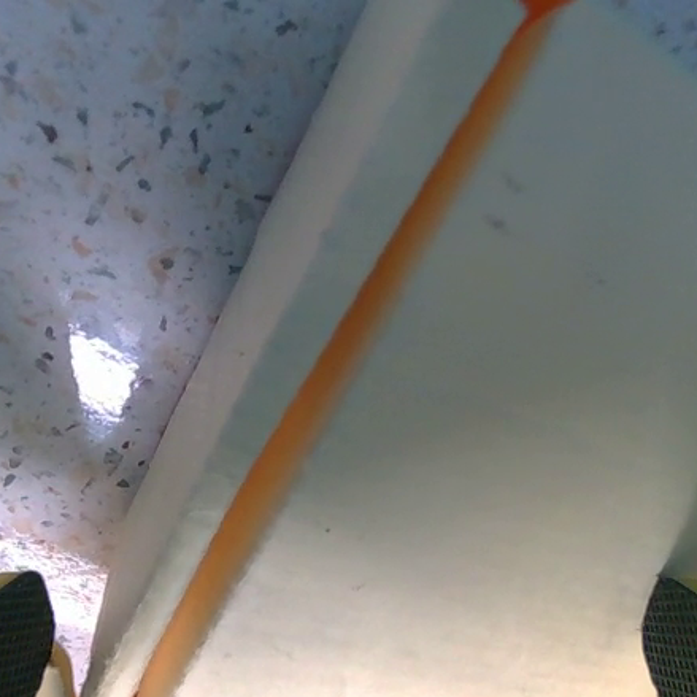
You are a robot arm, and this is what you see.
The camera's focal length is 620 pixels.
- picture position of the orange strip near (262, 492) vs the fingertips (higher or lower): Higher.
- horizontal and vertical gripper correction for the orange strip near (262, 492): Left: 1.0 cm and up: 2.9 cm.
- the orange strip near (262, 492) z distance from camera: 7.1 cm.
